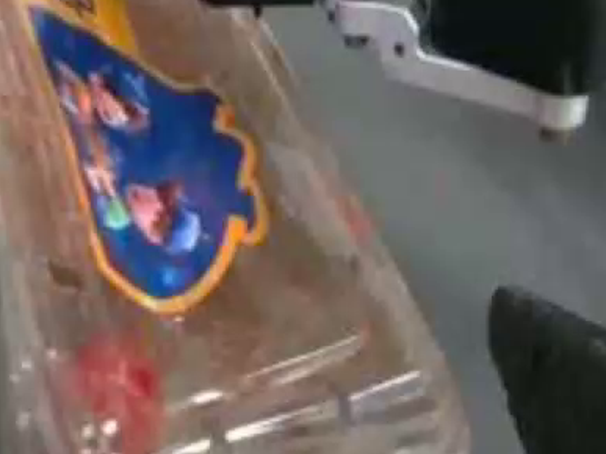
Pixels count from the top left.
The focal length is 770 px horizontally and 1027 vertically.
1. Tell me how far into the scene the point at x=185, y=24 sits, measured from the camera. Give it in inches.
8.0
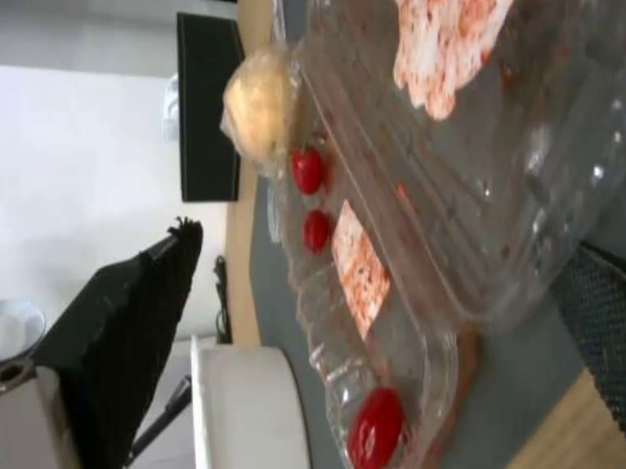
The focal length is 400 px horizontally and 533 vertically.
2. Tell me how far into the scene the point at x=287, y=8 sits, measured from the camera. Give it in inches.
14.8
